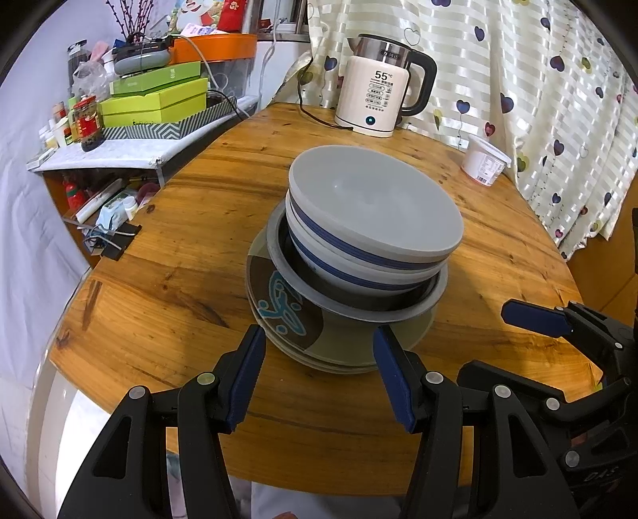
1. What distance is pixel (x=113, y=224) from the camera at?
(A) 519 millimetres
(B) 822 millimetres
A
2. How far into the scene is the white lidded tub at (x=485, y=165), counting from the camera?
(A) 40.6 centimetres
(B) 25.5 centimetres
A
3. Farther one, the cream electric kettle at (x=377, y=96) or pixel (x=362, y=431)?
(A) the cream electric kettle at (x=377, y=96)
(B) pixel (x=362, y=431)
A
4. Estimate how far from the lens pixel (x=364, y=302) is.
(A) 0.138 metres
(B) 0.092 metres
A
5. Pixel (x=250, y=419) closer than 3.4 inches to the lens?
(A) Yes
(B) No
B
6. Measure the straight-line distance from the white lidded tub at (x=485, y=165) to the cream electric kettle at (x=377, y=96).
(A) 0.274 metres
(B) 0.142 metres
A
